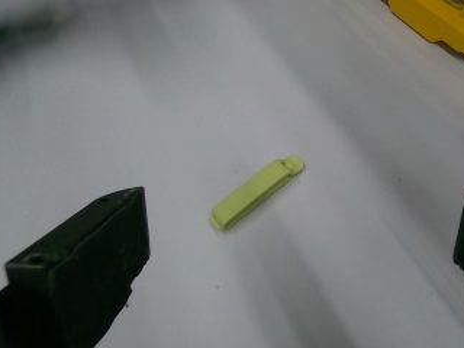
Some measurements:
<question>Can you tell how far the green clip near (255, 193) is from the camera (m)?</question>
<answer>0.190 m.</answer>
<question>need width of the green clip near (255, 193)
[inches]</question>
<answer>0.6 in.</answer>
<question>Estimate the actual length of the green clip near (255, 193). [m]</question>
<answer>0.068 m.</answer>
